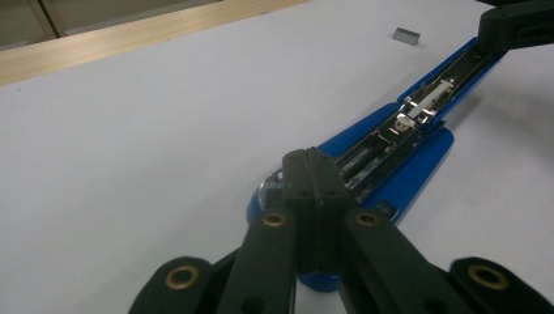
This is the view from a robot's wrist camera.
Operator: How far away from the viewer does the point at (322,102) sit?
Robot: 20.4 cm
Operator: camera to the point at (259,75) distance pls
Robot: 22.1 cm
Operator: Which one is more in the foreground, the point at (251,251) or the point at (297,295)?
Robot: The point at (251,251)
